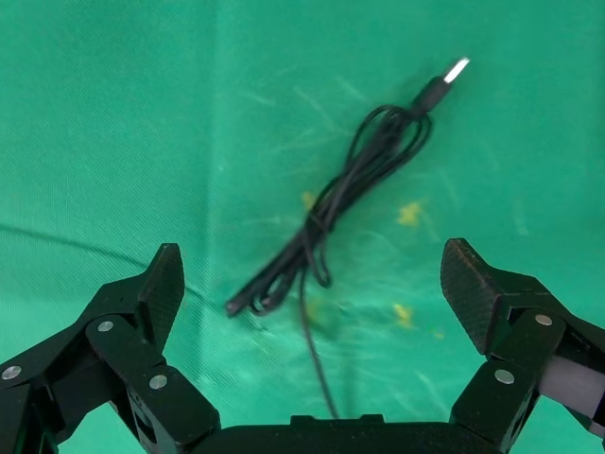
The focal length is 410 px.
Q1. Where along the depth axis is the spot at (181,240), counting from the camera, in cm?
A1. Approximately 20.8 centimeters.

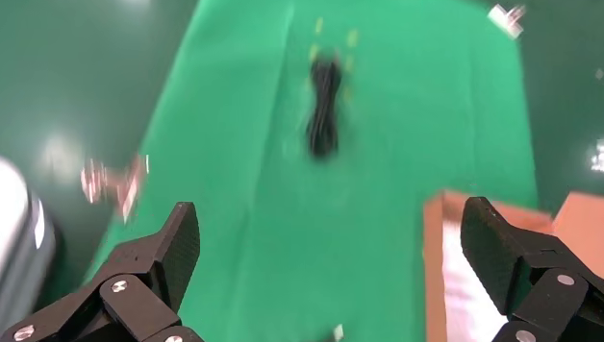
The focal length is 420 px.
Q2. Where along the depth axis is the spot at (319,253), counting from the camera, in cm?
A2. Approximately 48.6 centimeters.

